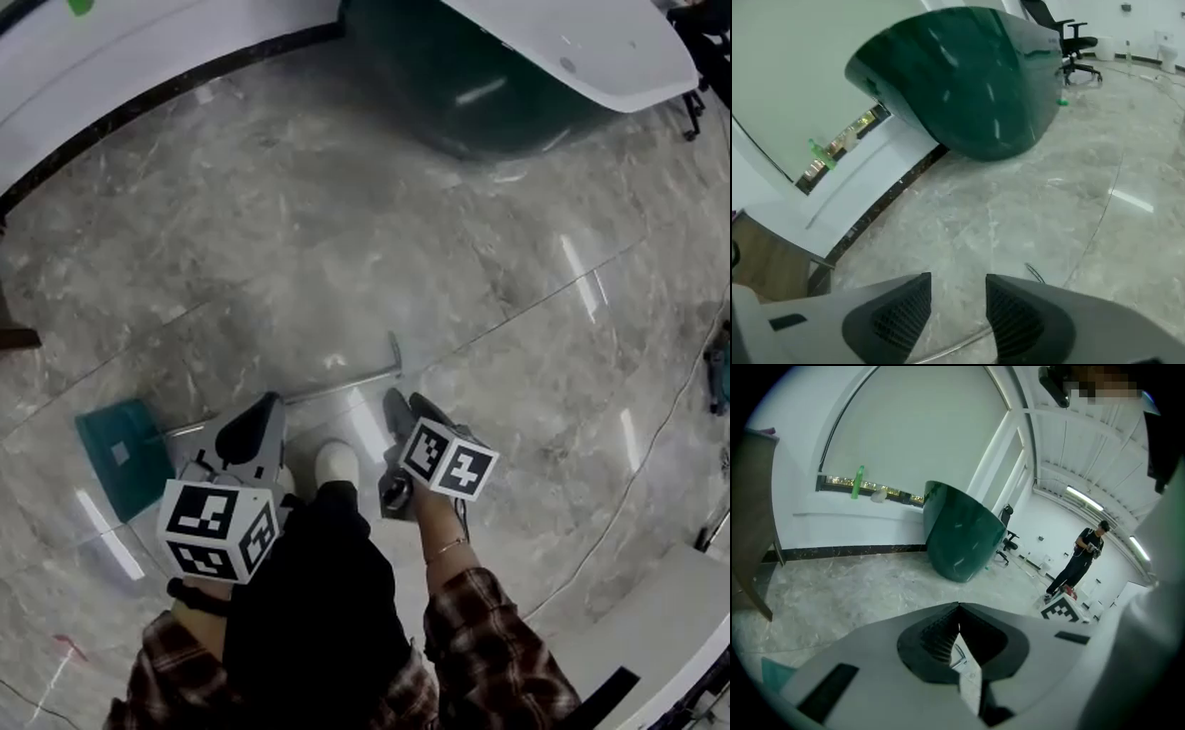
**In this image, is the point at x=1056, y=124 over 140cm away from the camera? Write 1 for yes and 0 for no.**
0

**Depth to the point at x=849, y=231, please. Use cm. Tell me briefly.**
The point at x=849, y=231 sits about 85.5cm away.

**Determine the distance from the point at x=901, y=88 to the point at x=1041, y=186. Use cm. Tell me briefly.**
The distance is about 61.0cm.

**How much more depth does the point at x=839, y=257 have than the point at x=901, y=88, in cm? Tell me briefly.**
About 41.2cm.

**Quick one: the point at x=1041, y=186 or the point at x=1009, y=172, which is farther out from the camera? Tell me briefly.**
the point at x=1009, y=172

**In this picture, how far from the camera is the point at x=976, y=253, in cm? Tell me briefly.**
It's 48.1cm away.

